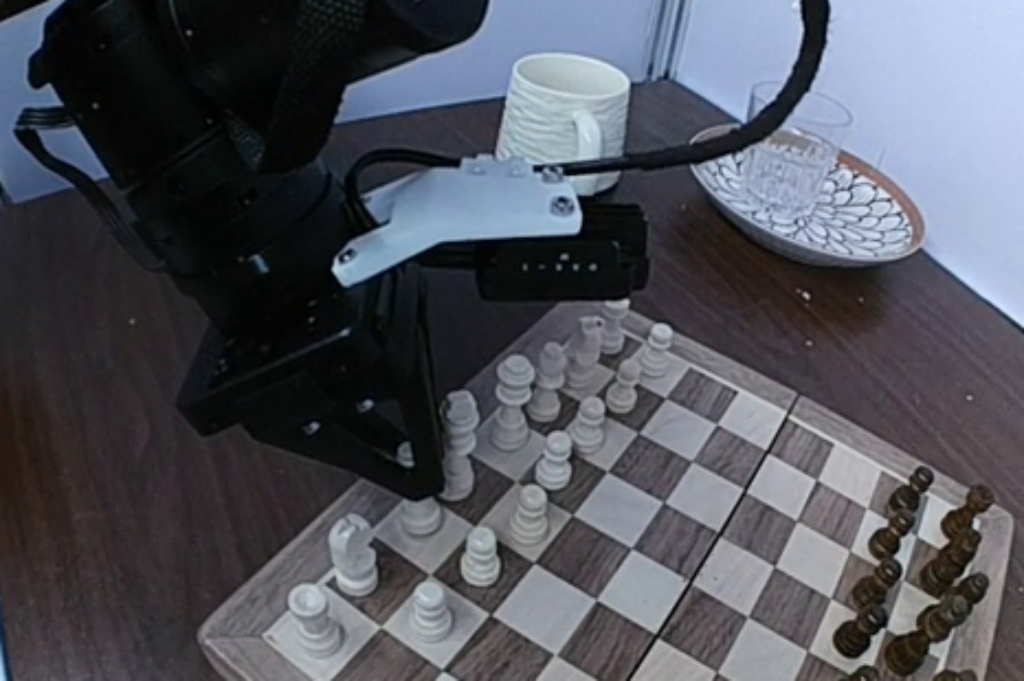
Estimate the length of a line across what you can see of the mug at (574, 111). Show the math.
Actual size ≈ 9.1 cm
Endpoints: (506, 104), (626, 117)
Size in the image = √((626 - 506)² + (117 - 104)²) = 121 px
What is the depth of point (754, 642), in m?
0.284
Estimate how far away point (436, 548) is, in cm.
30.0
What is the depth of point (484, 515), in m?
0.314
